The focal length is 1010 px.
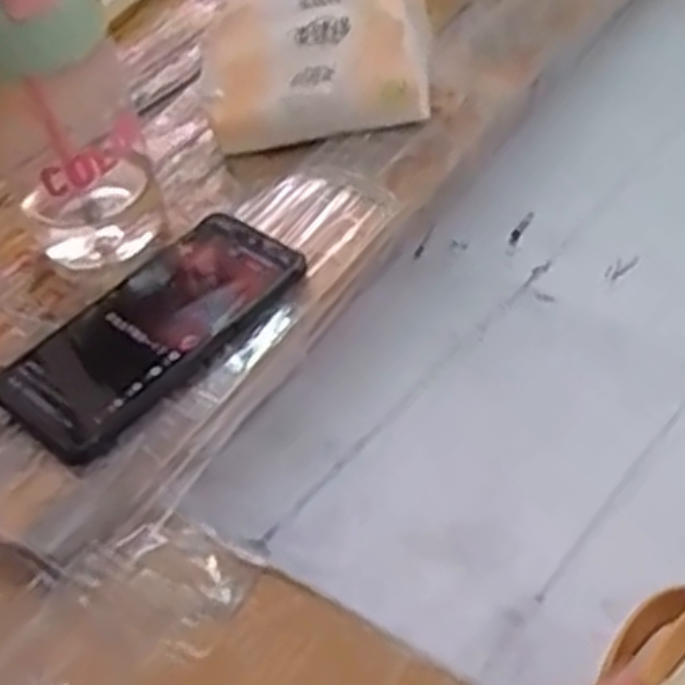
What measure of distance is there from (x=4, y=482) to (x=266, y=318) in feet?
0.507

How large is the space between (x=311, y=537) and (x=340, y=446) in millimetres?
57

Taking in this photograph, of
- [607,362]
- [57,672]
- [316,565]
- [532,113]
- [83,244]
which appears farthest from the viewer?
[532,113]

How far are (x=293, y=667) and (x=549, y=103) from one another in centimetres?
47.9

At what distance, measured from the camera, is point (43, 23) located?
20.11 inches

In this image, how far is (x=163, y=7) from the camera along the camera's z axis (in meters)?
0.845

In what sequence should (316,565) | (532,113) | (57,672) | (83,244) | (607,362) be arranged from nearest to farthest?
(57,672) → (316,565) → (607,362) → (83,244) → (532,113)

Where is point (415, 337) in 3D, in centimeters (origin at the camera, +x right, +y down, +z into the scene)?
(4.5, -0.3, 62.0)

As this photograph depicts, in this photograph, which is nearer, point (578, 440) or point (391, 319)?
point (578, 440)

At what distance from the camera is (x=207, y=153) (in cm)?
70.0

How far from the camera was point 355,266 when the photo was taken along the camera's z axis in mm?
605

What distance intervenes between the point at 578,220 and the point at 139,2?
420 mm

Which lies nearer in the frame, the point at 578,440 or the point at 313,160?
the point at 578,440

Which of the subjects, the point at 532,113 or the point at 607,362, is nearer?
the point at 607,362

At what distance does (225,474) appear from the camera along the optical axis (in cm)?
55.7

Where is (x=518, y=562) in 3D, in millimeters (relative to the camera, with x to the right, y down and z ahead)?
(88, 109, 504)

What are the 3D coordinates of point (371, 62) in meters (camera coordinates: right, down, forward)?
(0.019, -0.179, 0.634)

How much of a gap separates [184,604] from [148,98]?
1.331 feet

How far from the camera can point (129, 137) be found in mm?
602

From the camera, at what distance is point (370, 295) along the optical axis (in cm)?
64.8

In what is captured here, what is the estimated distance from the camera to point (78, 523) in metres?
0.500

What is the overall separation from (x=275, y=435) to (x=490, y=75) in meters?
0.314

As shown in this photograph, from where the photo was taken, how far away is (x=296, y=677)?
0.442 metres
